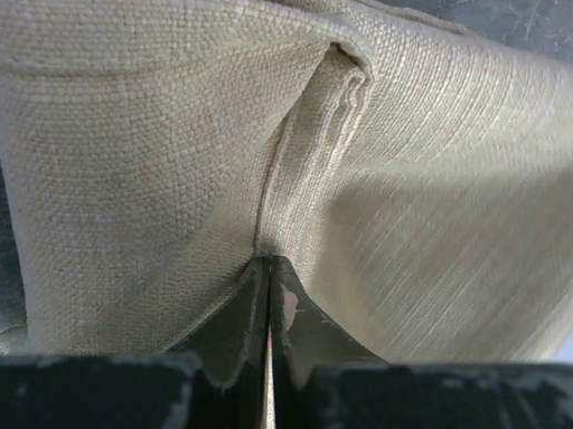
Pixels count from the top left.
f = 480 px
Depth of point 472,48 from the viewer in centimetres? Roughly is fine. 12 cm
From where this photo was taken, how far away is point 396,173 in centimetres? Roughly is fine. 14 cm
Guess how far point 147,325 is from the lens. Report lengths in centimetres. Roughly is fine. 11 cm
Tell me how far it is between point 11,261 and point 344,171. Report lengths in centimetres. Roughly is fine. 8 cm
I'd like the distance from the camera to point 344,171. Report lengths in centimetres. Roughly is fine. 14 cm
